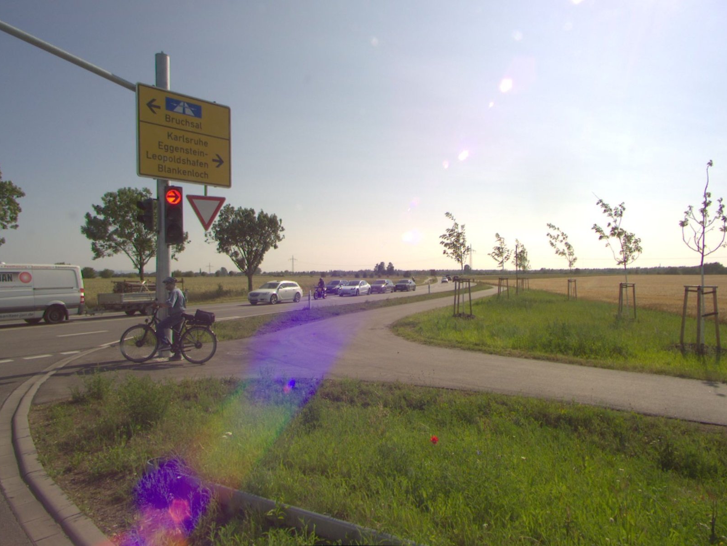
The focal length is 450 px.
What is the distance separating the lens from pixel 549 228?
37845 mm

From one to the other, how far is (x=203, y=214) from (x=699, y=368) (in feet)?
36.1

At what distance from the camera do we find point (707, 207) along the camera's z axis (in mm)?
12538

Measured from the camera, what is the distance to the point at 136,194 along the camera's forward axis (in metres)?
36.9

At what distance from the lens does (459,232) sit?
2175cm

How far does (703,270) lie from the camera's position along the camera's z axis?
12524 millimetres

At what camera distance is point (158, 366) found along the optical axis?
27.2 feet

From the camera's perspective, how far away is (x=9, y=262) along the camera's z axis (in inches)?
652

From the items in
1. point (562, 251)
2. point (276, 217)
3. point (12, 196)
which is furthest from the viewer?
point (276, 217)

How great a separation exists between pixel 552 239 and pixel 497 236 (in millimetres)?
6807

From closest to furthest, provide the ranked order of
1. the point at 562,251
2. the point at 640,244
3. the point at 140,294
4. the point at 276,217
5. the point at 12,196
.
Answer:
the point at 140,294
the point at 640,244
the point at 12,196
the point at 562,251
the point at 276,217

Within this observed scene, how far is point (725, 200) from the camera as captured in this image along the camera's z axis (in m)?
12.4

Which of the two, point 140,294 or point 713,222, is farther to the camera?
point 140,294

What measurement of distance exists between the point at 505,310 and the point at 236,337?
17.5 meters

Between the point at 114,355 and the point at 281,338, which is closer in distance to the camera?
the point at 114,355

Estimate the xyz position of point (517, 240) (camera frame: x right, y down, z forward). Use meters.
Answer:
(16.04, -3.19, 47.19)

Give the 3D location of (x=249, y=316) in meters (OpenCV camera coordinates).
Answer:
(-5.04, 1.84, 19.50)

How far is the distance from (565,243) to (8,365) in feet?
124

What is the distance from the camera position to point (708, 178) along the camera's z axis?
1311 cm

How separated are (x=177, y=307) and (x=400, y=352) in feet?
17.4

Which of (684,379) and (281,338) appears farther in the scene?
(281,338)

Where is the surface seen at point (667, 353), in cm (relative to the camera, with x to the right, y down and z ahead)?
(805, 205, 1211)

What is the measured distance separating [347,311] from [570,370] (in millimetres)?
15207
